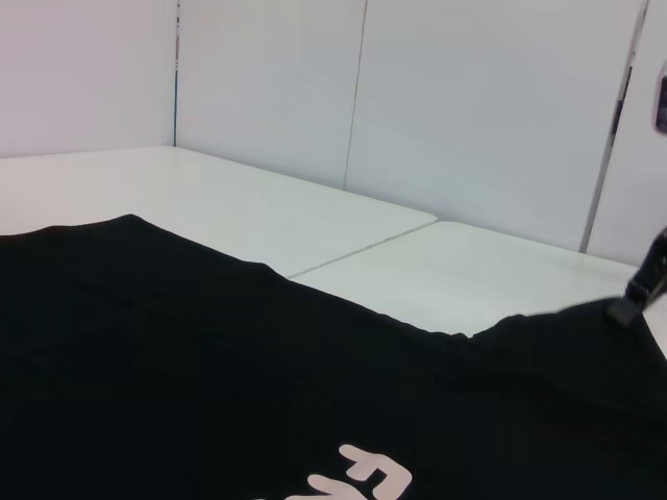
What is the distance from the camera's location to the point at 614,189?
32.77 inches

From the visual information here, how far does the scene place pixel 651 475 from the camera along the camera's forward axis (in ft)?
1.284

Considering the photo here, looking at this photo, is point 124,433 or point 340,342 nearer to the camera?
point 124,433

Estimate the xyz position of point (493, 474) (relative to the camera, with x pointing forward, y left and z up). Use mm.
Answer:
(376, -98, -130)

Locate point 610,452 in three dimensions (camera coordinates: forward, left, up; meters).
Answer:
(0.410, -0.182, -0.127)

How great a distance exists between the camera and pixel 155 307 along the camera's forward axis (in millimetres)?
540

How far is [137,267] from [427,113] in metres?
0.523

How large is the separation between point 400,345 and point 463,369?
57mm

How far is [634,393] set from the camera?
48.2 centimetres

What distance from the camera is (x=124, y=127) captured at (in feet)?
3.744

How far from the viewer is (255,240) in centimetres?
75.2

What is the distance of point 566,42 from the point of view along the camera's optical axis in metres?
0.827

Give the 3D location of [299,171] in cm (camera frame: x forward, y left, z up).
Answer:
(110.6, 4.6, 14.5)

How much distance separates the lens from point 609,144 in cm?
82.4

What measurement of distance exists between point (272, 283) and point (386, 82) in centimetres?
48.6

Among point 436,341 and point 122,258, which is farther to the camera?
point 122,258

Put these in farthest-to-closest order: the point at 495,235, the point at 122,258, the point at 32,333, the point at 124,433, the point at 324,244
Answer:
1. the point at 495,235
2. the point at 324,244
3. the point at 122,258
4. the point at 32,333
5. the point at 124,433

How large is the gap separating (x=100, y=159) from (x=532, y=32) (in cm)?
68.8

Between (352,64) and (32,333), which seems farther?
(352,64)

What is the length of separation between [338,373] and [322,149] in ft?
2.160

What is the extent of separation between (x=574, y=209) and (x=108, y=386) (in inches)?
26.35

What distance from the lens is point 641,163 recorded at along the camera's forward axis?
0.809 m

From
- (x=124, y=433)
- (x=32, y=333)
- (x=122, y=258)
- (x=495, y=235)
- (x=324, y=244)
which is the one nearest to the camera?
(x=124, y=433)
